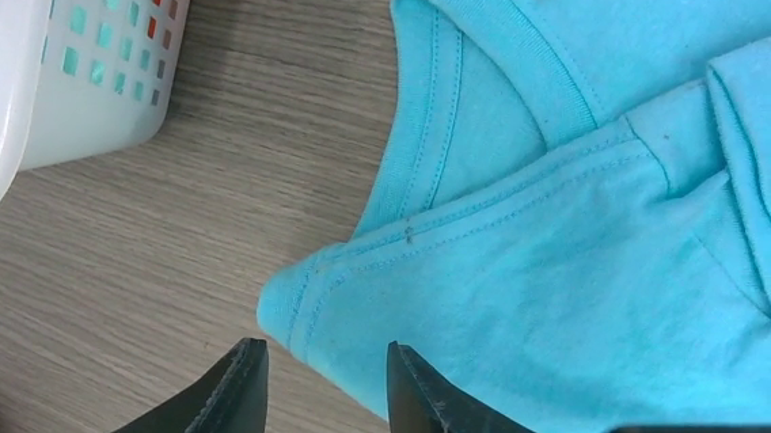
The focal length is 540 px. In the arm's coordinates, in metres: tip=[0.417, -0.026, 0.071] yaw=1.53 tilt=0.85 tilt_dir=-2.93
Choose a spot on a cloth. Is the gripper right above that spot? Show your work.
Cloth: pixel (585, 292)
Where the gripper would land: (362, 331)
Error right in the picture ~ 0.075 m
Error up in the picture ~ 0.015 m
Picture right, in the arm's axes = (cos(yaw), sin(yaw)) = (cos(1.53), sin(1.53)) = (0.041, 0.999)
Picture up, in the arm's axes = (-sin(yaw), cos(yaw)) = (-0.999, 0.041)
Move = error right * picture right + error up * picture up = 0.075 * (0.041, 0.999) + 0.015 * (-0.999, 0.041) = (-0.012, 0.076) m
New position = tip + move = (0.417, -0.026) + (-0.012, 0.076) = (0.405, 0.050) m
Length of the move = sqrt((-0.012)**2 + 0.076**2) = 0.077 m
Lined up (within 0.02 m)? 0.077 >= 0.02, so no
